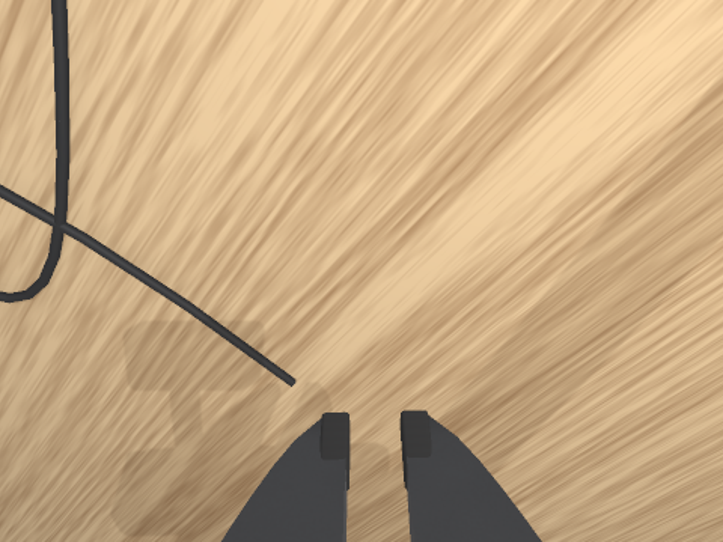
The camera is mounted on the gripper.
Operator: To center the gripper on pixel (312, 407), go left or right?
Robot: The answer is left.
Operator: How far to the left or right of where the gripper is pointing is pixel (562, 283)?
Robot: Maybe 9.4 cm to the right.
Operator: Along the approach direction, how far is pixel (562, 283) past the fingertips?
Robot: 11.0 cm forward.
